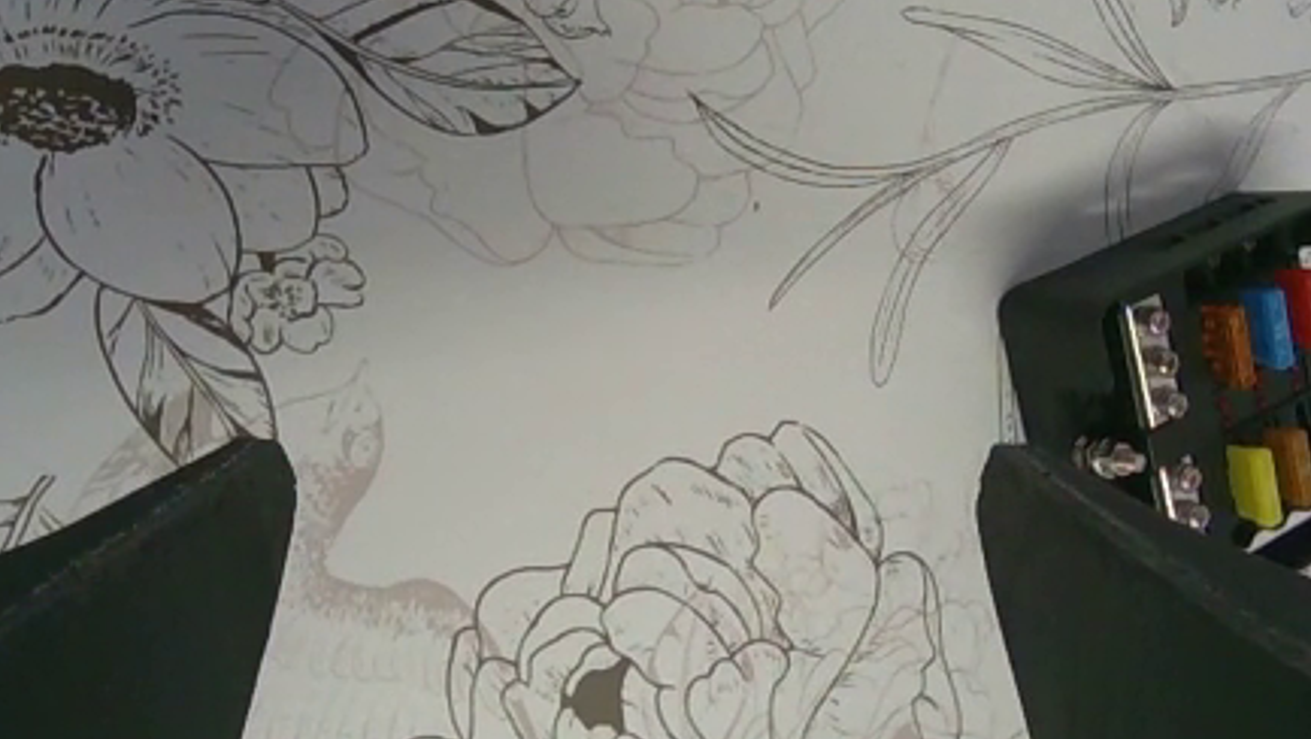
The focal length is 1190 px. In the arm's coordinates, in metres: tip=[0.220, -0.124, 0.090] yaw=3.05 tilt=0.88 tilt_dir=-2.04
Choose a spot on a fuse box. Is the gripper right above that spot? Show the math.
Fuse box: pixel (1173, 355)
Spot straight below the gripper: (434, 383)
Gap right in the picture ≈ 0.164 m
Gap up in the picture ≈ 0.000 m
Picture right, in the arm's axes = (cos(yaw), sin(yaw)) = (cos(3.05), sin(3.05)) = (-0.996, 0.091)
Picture up, in the arm's axes = (-sin(yaw), cos(yaw)) = (-0.091, -0.996)
Move = gap right × picture right + gap up × picture up = 0.164 × (-0.996, 0.091) + 0.000 × (-0.091, -0.996) = (-0.163, 0.015) m
Target = tip + move = (0.220, -0.124) + (-0.163, 0.015) = (0.057, -0.109) m
Distance to move = √((-0.163)² + 0.015²) = 0.164 m
Lined up (within 0.02 m)? 0.164 ≥ 0.02, so no
